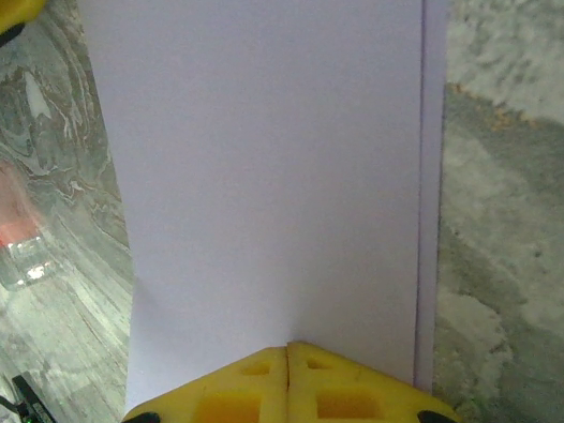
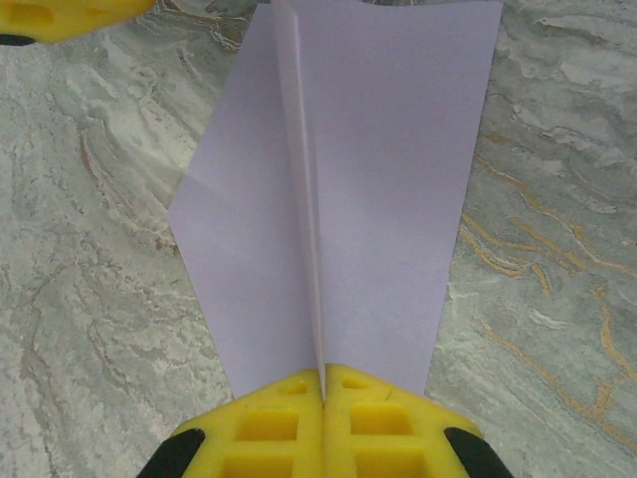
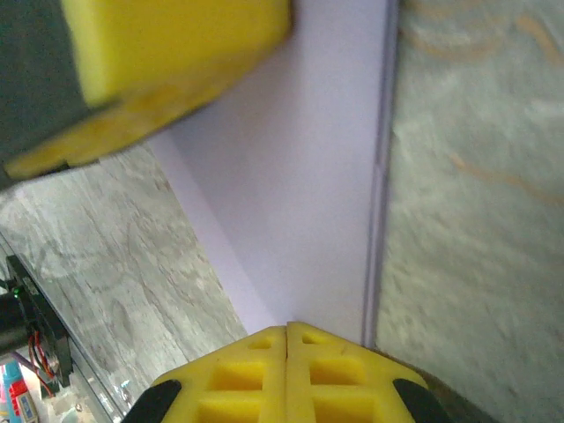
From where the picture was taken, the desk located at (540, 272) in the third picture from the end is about 5.2 cm away.
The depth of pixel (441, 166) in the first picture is 5.6 cm.
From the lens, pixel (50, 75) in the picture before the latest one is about 18.1 cm away.
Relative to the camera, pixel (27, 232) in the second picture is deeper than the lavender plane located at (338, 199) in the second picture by 2.7 cm.
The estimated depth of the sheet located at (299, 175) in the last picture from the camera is 8.1 cm.
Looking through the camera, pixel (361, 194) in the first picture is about 6.7 cm away.
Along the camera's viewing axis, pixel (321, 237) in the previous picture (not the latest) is 12.1 cm out.
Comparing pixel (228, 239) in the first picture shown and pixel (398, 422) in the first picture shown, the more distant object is pixel (228, 239) in the first picture shown.
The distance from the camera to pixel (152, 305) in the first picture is 14.3 cm.
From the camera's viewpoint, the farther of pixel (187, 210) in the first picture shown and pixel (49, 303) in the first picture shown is pixel (49, 303) in the first picture shown.
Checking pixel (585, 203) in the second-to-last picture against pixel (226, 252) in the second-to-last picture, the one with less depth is pixel (585, 203) in the second-to-last picture.
